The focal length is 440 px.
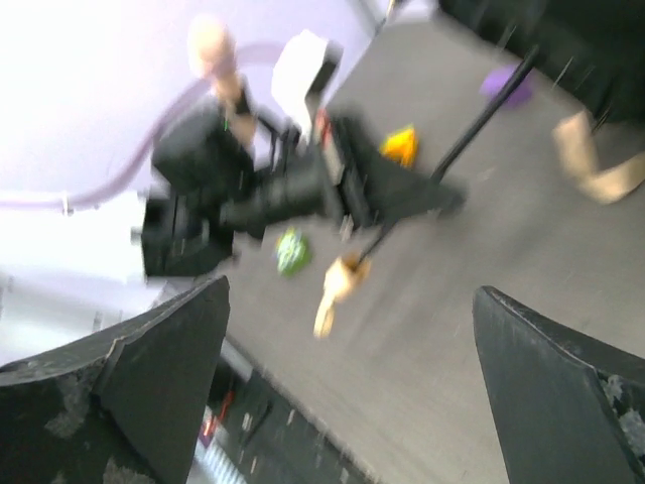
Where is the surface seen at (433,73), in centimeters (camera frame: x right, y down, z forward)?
(18.7, -28.3, 71.6)

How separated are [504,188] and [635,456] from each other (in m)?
0.499

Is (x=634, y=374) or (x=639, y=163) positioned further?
(x=639, y=163)

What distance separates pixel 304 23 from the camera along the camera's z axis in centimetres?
87.1

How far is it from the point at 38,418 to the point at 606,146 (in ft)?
1.815

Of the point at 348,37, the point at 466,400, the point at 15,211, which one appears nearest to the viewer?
the point at 15,211

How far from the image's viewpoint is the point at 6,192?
67.6cm

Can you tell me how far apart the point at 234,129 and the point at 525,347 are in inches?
12.22

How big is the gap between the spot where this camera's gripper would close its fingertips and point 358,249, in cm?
46.2

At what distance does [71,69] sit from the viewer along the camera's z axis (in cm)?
67.6

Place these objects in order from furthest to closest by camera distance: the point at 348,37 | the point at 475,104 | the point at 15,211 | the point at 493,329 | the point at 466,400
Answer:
the point at 348,37 → the point at 475,104 → the point at 466,400 → the point at 15,211 → the point at 493,329

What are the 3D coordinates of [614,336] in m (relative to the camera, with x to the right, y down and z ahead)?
(0.262, 0.084, 0.368)

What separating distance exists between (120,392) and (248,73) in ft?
2.725

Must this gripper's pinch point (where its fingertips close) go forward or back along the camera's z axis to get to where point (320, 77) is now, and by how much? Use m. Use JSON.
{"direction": "forward", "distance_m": 0.194}

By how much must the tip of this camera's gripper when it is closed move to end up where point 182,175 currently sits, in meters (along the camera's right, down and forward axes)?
(-0.120, -0.070, 0.209)

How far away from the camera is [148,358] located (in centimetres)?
9.8

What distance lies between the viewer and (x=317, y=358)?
554 mm

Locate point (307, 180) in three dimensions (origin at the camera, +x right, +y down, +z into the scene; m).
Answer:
(-0.011, -0.049, 0.352)

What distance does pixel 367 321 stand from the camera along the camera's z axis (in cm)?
53.8

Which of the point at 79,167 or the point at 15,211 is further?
the point at 79,167

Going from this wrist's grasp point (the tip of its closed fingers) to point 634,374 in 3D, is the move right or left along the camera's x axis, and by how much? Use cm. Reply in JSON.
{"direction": "right", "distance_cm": 4.4}

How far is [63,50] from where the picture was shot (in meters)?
0.663

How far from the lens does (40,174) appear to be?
69.5 cm

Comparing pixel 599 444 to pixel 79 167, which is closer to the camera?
pixel 599 444

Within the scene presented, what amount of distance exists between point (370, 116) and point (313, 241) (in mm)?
254

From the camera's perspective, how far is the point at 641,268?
381 mm
